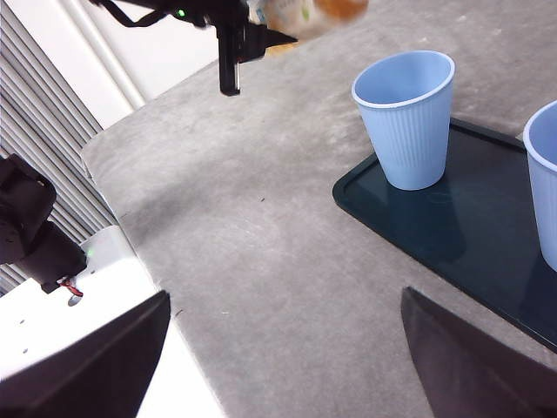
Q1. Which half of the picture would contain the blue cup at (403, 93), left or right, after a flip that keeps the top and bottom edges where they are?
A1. Left.

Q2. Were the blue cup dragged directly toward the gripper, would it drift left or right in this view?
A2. Left.

